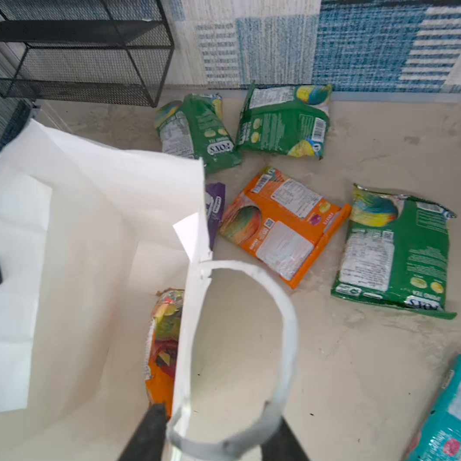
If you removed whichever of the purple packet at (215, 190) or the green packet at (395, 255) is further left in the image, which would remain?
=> The green packet.
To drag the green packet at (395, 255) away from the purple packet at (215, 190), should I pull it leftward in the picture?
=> No.
